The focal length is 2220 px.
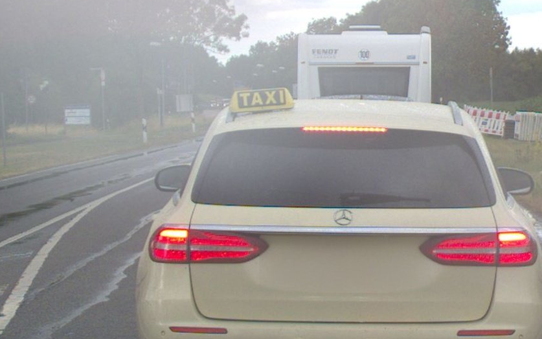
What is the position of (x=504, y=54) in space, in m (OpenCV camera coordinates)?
(5.58, -2.73, 52.79)

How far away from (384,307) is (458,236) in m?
0.42

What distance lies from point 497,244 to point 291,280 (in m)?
0.85

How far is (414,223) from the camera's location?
9.04m

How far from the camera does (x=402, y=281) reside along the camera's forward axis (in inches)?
358

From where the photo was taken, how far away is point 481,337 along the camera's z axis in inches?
354

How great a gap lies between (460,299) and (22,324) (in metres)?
6.15

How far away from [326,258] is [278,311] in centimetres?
29

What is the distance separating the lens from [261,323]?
905cm

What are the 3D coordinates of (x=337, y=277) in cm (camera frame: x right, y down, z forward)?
(27, 44, 909)

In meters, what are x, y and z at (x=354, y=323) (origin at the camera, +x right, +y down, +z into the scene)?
(0.34, 0.62, 9.01)

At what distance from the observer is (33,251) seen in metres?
21.3

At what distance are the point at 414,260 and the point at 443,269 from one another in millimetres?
127

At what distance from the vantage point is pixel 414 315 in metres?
9.02

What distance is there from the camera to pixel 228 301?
357 inches

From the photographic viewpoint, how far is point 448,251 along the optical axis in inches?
357

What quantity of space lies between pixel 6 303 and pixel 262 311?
24.1ft

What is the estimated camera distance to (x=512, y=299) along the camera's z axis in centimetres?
902
